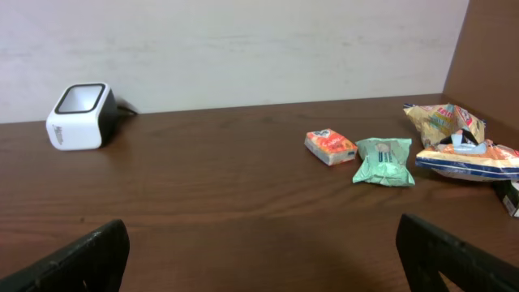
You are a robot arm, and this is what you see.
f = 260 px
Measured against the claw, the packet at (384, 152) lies right.
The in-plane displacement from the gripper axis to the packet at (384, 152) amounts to 7.2 inches to the right and 3.8 inches down.
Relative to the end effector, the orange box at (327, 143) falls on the right.
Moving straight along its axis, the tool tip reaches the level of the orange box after 12.6 inches.
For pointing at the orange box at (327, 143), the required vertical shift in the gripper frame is down.
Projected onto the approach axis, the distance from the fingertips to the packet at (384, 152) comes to 10.7 inches.
